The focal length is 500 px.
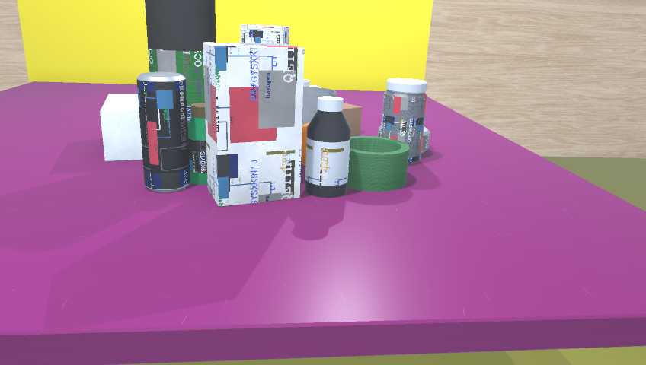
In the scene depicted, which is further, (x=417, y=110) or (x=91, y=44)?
(x=91, y=44)

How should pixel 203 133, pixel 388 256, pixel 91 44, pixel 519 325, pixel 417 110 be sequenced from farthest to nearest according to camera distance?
pixel 91 44, pixel 417 110, pixel 203 133, pixel 388 256, pixel 519 325

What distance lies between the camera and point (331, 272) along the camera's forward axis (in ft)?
1.373

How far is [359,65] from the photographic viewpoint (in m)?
1.422

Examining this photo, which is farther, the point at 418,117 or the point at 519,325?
the point at 418,117

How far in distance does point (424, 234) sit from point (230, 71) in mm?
258

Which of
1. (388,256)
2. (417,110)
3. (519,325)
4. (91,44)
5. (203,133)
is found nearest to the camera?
(519,325)

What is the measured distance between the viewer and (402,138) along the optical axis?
715mm

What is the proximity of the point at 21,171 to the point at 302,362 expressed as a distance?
0.913 metres

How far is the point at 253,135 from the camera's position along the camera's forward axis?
1.757 feet

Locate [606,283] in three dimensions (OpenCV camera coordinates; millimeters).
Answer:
(241, 86, 422)

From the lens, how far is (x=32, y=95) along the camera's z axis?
114.2cm

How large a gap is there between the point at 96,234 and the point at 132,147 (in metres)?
0.249

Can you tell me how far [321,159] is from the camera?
57.4 cm

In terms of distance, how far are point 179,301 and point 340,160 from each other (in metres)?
0.272

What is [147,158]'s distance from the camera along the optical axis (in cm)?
56.9

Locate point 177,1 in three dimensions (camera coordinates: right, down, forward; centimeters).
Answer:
(-17.7, -22.0, 60.3)

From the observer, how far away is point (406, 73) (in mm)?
1444

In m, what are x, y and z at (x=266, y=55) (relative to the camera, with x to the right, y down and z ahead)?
(-0.059, -0.132, 0.514)

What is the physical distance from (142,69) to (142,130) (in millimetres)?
887

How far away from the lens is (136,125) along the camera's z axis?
26.89 inches

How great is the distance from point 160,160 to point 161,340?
274mm

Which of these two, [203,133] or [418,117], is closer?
[203,133]
